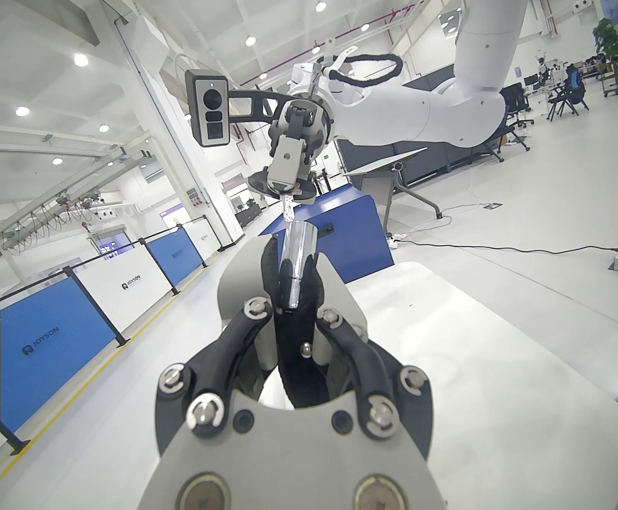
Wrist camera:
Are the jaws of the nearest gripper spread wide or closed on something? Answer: Closed on something
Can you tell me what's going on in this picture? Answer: A gripper in the foreground holds a shiny, clear-looking cylindrical object while a white robot arm with its own gripper reaches toward it in a large, bright indoor space.
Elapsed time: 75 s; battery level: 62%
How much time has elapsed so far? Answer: 75 seconds have elapsed.
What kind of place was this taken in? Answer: It is a large, bright industrial or lab-like hall with a pale floor.
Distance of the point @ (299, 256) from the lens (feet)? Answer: 0.4
